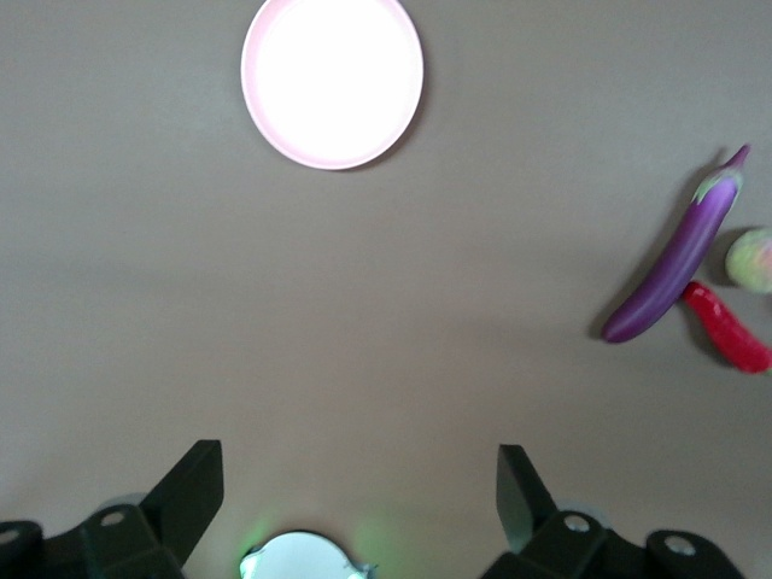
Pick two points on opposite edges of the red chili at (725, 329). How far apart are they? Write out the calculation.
Actual span ≈ 3.6 cm
Edge pixels: (713, 342), (736, 319)
Apparent span = √((736 - 713)² + (342 - 319)²) = 33 px
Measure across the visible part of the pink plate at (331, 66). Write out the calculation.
Actual span ≈ 19.7 cm
Edge pixels: (243, 85), (421, 85)
Apparent span = 421 - 243 = 178 px
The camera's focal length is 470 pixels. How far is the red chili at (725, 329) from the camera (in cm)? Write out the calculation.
Distance from the camera = focal length · actual span / apparent span = 470 · 3.6 / 33 = 51.3 cm
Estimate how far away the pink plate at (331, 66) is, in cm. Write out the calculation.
Distance from the camera = focal length · actual span / apparent span = 470 · 19.7 / 178 = 52.0 cm
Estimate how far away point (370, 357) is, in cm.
61.0
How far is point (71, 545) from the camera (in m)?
0.101
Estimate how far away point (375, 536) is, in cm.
68.3
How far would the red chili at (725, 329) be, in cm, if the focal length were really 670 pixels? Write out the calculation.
Distance from the camera = focal length · actual span / apparent span = 670 · 3.6 / 33 = 73.1 cm
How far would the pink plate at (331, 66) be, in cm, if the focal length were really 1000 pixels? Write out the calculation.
Distance from the camera = focal length · actual span / apparent span = 1000 · 19.7 / 178 = 110.7 cm
